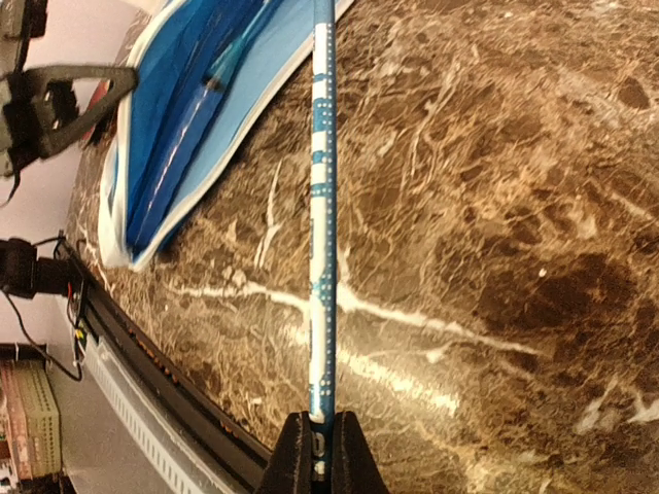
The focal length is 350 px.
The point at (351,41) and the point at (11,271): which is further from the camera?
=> The point at (11,271).
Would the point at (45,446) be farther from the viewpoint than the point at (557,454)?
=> Yes.
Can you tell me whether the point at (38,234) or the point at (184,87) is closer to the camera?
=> The point at (184,87).
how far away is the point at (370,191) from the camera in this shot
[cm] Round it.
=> ~18 centimeters.
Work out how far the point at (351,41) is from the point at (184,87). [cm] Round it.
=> ~13 centimeters.
